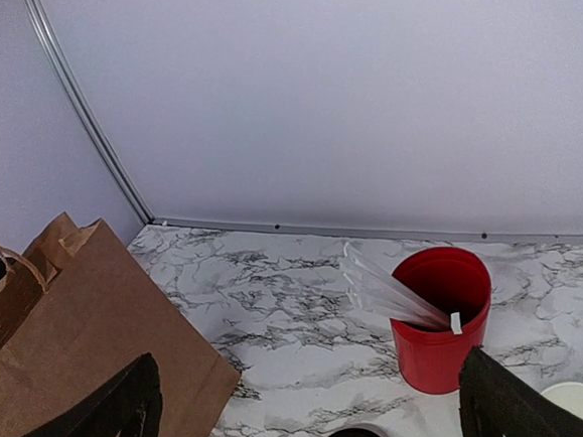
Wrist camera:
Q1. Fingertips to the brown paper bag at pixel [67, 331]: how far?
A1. I'd put it at 9.8 inches.

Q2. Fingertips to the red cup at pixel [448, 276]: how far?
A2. I'd put it at 12.0 inches.

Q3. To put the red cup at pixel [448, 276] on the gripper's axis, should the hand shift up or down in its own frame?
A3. To aim directly at the red cup at pixel [448, 276], the end effector must shift, in its own frame, down.

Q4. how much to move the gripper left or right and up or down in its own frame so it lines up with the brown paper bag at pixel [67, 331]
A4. It's 7.9 inches left and 4.3 inches down in the gripper's frame.

